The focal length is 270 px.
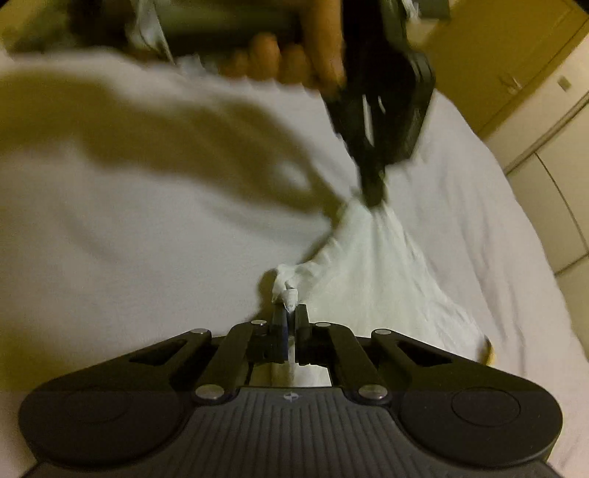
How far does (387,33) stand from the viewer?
0.294 ft

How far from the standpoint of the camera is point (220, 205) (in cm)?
17.8

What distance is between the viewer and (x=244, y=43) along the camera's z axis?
10.1cm

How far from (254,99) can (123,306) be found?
9.61 inches

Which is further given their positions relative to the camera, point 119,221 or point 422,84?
point 119,221

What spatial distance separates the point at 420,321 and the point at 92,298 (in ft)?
0.79

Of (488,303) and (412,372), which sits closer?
(412,372)

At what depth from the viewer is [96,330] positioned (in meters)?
0.11

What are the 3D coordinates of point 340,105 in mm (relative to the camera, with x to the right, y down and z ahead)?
(29, -89, 148)

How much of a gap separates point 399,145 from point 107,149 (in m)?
0.20

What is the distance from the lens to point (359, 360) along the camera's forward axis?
7.0cm

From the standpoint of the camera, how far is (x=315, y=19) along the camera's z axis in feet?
0.30

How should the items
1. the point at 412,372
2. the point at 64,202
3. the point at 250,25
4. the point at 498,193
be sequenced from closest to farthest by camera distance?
the point at 412,372 < the point at 250,25 < the point at 64,202 < the point at 498,193

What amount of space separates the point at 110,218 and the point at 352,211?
0.18 m

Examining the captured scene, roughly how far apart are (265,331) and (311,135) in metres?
0.23

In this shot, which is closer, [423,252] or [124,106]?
[124,106]

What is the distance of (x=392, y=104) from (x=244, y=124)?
15.8 centimetres

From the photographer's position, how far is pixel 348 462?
0.04 meters

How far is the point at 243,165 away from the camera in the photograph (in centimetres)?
20.7

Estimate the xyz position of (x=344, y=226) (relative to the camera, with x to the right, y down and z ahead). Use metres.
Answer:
(0.042, -0.020, 0.218)

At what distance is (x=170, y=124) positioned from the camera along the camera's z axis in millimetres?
196

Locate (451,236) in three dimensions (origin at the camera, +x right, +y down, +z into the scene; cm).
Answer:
(20.5, -1.9, 30.8)

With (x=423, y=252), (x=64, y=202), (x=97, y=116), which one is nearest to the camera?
(x=64, y=202)
